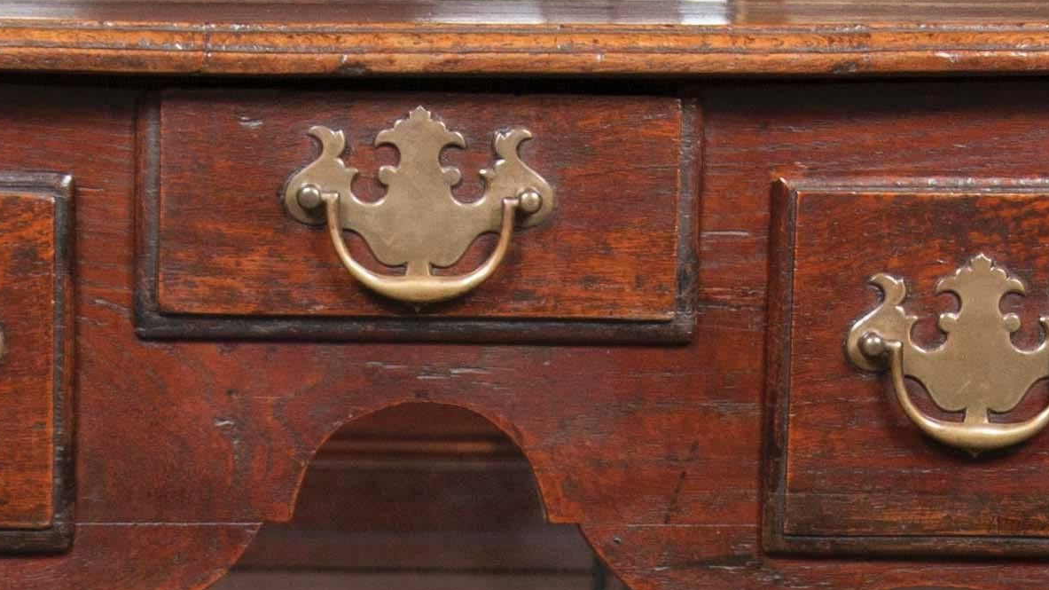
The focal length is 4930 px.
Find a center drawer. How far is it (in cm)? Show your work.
Position in the image: (418, 216)
Opposite edges: (141, 212), (695, 216)
Span in pixels = sqrt((695 - 141)^2 + (216 - 212)^2) = 554 px
True span: about 22.5 cm
Depth = focal length * true span / span in pixels = 4930 * 22.5 / 554 = 200.2 cm
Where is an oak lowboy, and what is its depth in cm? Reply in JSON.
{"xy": [656, 378], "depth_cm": 202.1}
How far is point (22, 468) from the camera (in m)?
2.014
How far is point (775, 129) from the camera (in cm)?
199.9
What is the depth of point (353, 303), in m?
2.004
